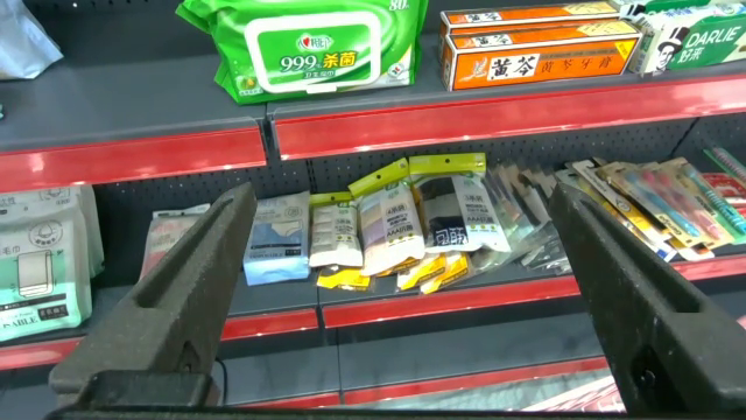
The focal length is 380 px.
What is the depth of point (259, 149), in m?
0.380
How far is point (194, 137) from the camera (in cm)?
36.9
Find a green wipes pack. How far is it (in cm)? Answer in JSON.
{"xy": [301, 47], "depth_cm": 33.2}
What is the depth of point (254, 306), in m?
0.688
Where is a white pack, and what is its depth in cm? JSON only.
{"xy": [335, 244], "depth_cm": 70.8}
